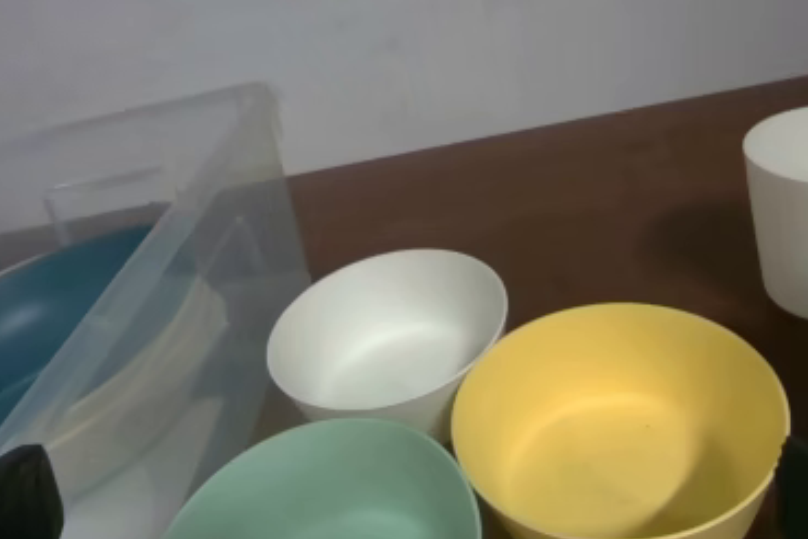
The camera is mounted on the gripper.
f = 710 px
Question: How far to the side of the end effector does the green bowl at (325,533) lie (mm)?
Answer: left 32 mm

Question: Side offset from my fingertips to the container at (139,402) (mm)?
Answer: left 103 mm

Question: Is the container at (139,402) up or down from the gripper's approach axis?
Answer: down

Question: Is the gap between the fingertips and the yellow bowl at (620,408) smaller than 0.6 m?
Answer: yes

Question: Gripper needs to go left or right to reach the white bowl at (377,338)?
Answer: left

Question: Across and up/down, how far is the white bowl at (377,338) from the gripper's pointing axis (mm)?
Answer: left 14 mm; down 155 mm

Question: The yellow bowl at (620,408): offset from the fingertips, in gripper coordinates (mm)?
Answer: right 98 mm; down 136 mm; forward 183 mm

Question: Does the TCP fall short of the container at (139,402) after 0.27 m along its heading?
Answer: no

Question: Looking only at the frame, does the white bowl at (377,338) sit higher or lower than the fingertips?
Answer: higher

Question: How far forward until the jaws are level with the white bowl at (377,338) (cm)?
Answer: 26.6 cm

